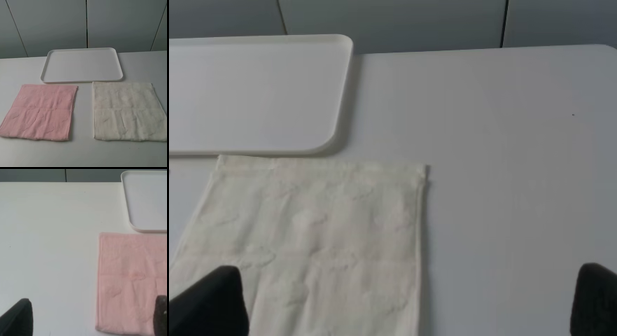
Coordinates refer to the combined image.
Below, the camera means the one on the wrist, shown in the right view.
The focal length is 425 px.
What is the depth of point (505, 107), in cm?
54.1
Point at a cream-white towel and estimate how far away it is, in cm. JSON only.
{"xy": [317, 245], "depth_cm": 42.5}
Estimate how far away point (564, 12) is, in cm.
65.1
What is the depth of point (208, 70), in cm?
62.7
